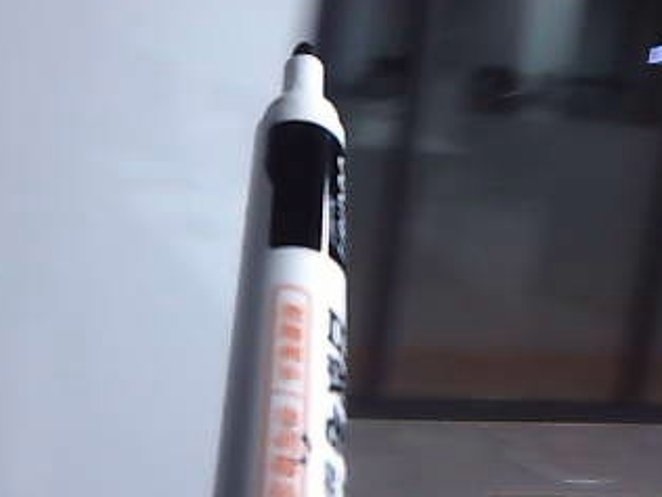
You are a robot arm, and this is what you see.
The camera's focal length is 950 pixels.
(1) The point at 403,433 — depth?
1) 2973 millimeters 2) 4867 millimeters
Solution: 1
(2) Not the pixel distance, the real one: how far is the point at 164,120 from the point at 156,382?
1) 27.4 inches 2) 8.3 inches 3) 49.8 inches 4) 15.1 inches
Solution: 2
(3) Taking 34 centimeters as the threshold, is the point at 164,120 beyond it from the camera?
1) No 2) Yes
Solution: 2
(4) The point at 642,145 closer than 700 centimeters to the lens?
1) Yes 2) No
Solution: 1
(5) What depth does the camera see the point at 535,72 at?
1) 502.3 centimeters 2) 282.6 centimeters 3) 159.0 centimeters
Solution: 2
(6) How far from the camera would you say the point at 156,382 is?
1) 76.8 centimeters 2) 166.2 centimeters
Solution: 1
